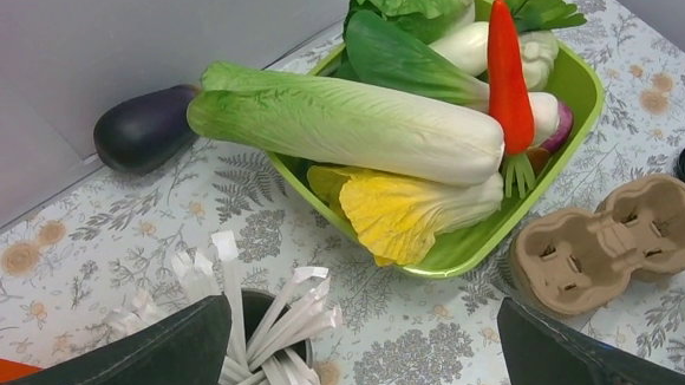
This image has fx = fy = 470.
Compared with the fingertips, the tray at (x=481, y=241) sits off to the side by 12 cm to the right.
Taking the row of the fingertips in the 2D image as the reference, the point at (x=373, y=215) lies above it.
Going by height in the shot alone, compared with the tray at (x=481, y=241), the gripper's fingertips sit lower.
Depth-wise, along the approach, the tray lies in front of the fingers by 24 cm.
